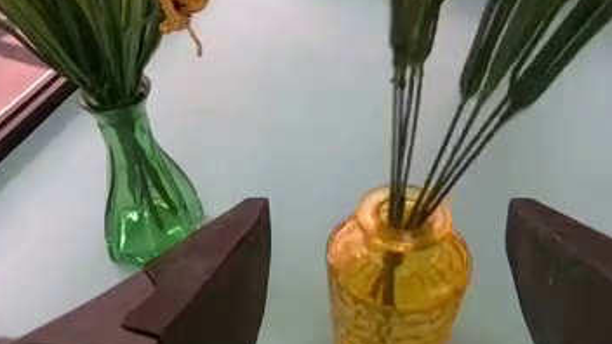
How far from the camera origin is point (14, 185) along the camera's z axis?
16.41 inches

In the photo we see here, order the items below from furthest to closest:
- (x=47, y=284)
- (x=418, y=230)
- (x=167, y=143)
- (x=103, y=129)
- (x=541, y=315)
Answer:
(x=167, y=143), (x=47, y=284), (x=103, y=129), (x=418, y=230), (x=541, y=315)

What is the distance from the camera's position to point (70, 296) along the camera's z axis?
1.178 feet

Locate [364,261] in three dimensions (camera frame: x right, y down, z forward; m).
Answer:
(0.026, 0.040, 0.254)

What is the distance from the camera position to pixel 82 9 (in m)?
0.231

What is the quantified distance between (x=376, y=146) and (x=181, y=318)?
38.1cm

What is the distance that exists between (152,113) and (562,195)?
1.066 ft

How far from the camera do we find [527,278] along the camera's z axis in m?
0.095

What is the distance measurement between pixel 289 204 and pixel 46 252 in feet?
0.527

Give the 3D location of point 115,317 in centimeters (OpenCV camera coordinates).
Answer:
(-2.1, 1.6, 6.5)

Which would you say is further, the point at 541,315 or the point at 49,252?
the point at 49,252

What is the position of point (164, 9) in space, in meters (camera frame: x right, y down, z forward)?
(-0.047, -0.054, 0.187)

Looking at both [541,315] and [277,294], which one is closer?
[541,315]

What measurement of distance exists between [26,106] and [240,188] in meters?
0.192

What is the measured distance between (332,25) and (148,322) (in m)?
0.511

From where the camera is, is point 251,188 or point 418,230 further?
point 251,188

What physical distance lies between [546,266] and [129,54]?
22.0 cm

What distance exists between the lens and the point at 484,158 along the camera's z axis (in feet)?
1.401

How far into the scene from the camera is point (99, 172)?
16.69 inches

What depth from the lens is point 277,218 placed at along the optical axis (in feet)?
1.295

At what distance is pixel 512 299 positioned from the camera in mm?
347

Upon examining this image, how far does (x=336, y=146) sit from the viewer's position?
43.8 cm

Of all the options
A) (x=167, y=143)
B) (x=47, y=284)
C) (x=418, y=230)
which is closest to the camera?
(x=418, y=230)
